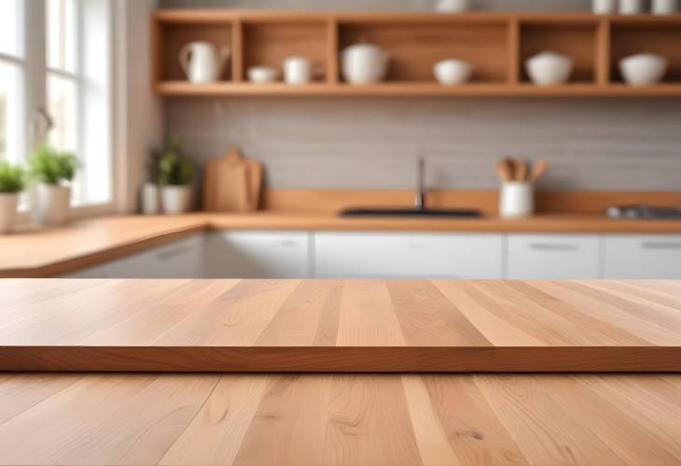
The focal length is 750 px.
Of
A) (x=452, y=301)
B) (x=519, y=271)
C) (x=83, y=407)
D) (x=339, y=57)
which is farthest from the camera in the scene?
(x=339, y=57)

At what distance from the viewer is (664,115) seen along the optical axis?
13.4 ft

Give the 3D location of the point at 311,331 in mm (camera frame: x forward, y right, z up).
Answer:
(968, -38, -126)

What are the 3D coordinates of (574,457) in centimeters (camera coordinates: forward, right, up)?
(64, 20, -19)

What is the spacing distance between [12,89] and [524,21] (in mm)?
2461

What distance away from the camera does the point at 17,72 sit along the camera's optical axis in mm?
2824

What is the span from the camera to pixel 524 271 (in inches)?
133

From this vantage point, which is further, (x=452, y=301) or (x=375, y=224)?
(x=375, y=224)

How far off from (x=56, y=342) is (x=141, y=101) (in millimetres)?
3148

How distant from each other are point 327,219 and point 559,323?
8.14 ft

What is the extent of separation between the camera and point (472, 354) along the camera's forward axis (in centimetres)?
88

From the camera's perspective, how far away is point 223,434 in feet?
2.25

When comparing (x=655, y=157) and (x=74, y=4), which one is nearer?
(x=74, y=4)

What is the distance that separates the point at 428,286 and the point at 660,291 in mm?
410

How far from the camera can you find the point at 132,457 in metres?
0.63

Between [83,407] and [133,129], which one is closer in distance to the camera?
[83,407]

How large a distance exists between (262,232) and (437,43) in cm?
148

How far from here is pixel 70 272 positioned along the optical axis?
6.62 feet

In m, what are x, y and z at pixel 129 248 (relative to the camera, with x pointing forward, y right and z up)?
(2.49, -0.70, -0.05)

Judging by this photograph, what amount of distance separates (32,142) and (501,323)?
2401 mm

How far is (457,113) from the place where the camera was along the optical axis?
13.5 ft

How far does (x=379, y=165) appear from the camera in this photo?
4172mm

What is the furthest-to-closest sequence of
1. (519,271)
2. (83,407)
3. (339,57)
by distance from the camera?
(339,57), (519,271), (83,407)
